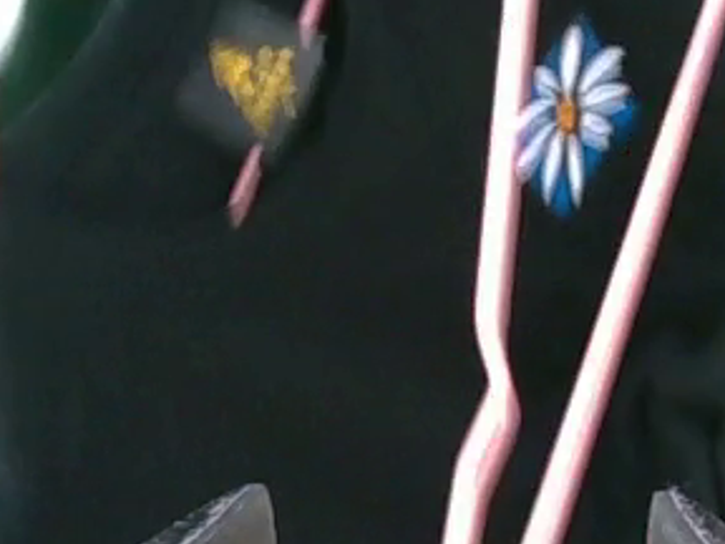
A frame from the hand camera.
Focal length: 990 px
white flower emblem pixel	(572, 109)
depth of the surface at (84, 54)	32.8cm
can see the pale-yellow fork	No
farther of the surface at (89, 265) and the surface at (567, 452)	The surface at (567, 452)
